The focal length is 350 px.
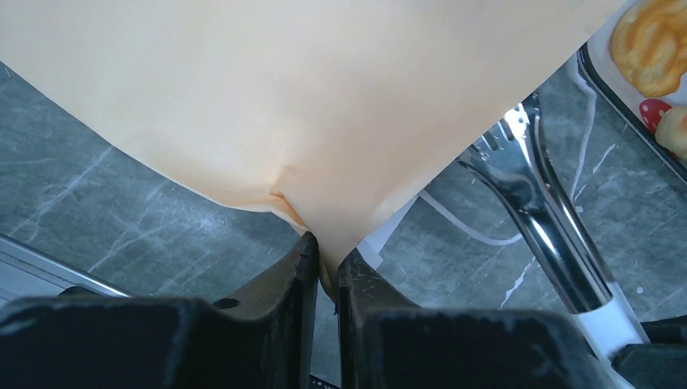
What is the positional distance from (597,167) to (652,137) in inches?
1.74

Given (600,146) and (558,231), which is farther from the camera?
(600,146)

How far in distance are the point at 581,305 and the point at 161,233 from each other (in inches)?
11.31

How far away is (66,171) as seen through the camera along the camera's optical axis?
265 mm

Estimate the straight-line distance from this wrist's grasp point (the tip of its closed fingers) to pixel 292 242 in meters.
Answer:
0.150

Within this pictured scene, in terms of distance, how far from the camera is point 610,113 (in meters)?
0.298

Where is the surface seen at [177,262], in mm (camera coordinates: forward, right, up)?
(288, -137, -55)

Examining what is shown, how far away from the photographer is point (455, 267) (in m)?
0.313

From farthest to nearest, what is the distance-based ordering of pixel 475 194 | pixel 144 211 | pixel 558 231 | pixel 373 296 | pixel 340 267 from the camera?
pixel 475 194
pixel 144 211
pixel 558 231
pixel 340 267
pixel 373 296

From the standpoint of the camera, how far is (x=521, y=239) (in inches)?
12.39

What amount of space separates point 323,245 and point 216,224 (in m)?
0.189

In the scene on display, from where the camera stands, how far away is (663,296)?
341 millimetres

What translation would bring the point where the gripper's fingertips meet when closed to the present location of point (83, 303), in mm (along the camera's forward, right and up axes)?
(-115, -20, 7)

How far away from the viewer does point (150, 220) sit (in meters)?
0.279

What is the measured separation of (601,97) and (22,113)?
0.457 metres

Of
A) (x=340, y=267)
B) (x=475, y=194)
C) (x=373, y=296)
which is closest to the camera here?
(x=373, y=296)

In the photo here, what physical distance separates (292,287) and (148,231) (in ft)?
0.804

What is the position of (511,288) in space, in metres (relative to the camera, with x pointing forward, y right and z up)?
(0.323, 0.157, -0.086)

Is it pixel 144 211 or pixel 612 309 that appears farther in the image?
pixel 144 211

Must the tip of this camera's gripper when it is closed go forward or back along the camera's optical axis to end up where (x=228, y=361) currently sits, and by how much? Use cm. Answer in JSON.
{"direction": "back", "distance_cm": 11.2}

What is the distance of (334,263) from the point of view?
0.352 feet

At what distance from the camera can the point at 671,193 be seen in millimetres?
319

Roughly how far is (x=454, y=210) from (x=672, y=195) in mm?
209

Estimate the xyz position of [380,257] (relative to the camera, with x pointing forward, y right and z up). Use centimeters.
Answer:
(30.3, 3.3, -5.2)

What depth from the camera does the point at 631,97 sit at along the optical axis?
0.291 m

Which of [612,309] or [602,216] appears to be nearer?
[612,309]

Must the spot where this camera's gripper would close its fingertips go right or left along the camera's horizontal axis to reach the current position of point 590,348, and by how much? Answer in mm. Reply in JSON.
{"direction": "right", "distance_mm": 134}
